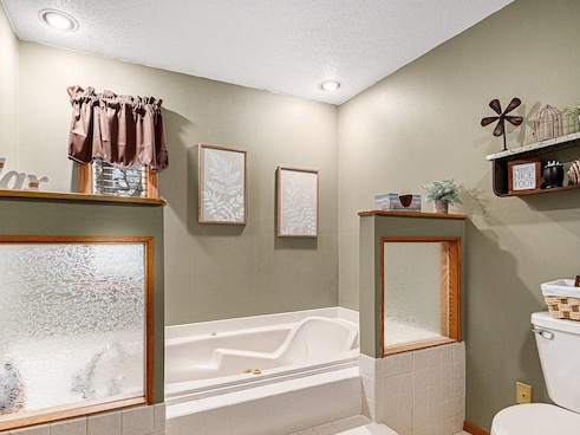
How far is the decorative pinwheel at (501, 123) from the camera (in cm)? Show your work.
Edge pixels: (516, 97), (493, 136)
Real size: about 26.6 cm
Size in pixels = sqrt((516 - 493)^2 + (136 - 97)^2) = 45 px
Focal length: about 340 px
Depth = focal length * real size / size in pixels = 340 * 26.6 / 45 = 201.0 cm
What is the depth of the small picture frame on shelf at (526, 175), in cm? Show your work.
Edge pixels: (523, 159), (523, 193)
Real size: about 18.6 cm
Size in pixels = 193 - 159 = 34 px
Depth = focal length * real size / size in pixels = 340 * 18.6 / 34 = 186.0 cm
